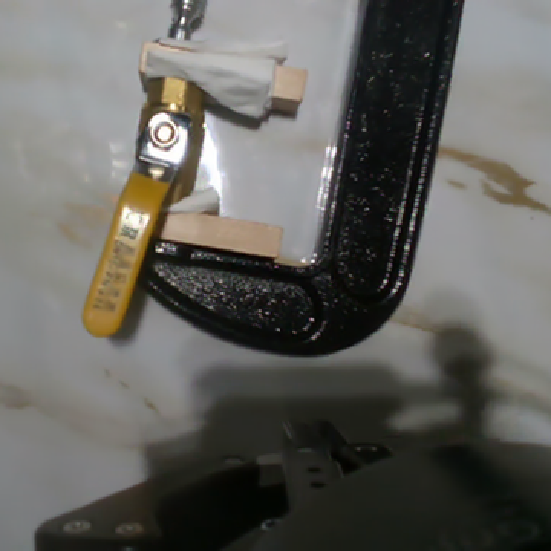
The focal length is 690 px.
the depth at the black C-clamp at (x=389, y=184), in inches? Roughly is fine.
13 in
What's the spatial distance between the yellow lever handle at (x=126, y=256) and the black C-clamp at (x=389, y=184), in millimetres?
134 mm
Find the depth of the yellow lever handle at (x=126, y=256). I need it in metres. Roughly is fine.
0.28 m
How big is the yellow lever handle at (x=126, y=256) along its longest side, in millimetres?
69 mm
